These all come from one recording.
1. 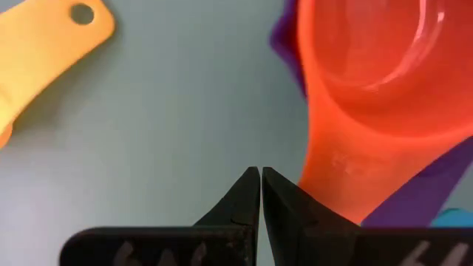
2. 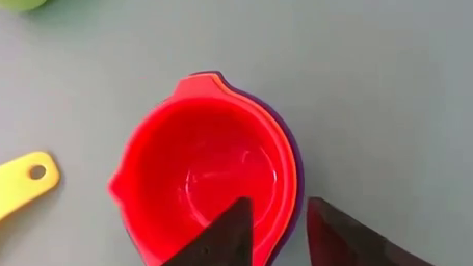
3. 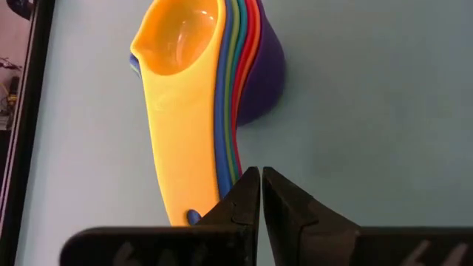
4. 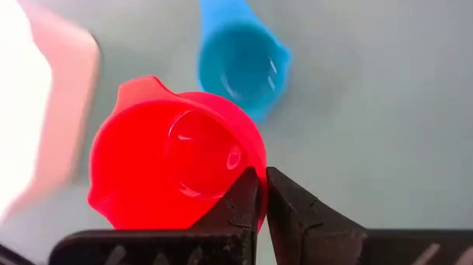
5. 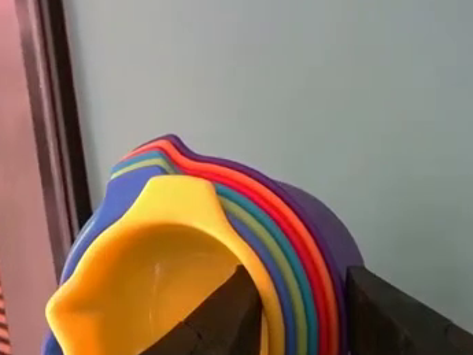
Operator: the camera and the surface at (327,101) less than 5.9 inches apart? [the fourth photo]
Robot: No
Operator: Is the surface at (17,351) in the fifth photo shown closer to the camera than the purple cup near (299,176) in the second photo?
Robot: No
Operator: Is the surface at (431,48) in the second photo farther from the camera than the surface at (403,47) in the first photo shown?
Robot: Yes
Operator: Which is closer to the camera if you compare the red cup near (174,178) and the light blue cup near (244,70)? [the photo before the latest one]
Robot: The red cup
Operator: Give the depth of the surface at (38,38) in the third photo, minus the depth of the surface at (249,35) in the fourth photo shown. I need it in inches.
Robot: 5 inches
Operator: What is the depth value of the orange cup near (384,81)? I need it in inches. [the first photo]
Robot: 5 inches
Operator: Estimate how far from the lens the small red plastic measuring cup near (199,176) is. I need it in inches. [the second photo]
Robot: 7 inches
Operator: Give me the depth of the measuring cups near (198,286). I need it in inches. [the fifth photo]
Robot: 5 inches
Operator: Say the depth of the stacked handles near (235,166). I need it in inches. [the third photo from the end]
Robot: 4 inches
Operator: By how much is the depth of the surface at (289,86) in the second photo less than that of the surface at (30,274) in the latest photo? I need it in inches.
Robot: 68 inches
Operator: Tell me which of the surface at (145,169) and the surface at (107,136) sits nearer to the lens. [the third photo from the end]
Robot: The surface at (145,169)
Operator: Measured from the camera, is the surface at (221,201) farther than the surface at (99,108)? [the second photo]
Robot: No
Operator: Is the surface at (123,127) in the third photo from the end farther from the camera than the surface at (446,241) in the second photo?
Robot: Yes
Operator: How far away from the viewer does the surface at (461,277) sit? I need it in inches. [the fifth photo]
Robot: 11 inches
